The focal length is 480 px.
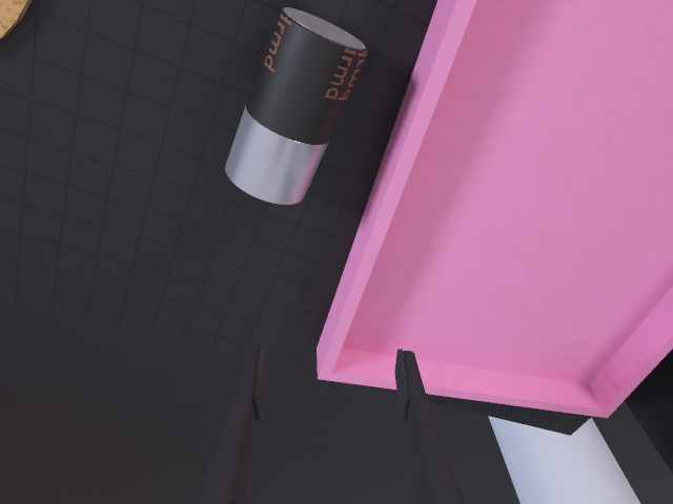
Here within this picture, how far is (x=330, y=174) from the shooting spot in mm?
210

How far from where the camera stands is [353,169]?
0.21m

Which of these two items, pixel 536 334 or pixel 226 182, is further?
pixel 536 334

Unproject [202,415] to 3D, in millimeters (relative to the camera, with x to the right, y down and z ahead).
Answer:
(-406, 495, 1461)

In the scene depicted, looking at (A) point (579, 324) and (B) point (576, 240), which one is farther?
(A) point (579, 324)

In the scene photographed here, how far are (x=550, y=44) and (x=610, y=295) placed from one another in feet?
0.47

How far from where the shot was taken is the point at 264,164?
0.17 meters

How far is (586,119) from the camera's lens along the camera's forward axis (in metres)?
0.20

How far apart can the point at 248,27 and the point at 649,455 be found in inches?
82.89

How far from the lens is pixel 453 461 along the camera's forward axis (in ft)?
5.53

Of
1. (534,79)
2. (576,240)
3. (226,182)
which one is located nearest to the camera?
(534,79)

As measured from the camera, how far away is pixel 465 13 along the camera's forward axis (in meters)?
0.16

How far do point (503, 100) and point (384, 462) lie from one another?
5.490 ft

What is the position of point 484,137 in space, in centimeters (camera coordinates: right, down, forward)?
(6.2, -4.8, 20.1)

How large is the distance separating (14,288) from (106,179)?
8.3 cm

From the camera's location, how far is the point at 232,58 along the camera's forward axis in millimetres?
180

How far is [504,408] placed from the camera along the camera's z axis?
31.4cm

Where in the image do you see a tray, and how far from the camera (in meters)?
[521,211], 0.223 meters

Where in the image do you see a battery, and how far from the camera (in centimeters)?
[293, 106], 15.9 centimeters
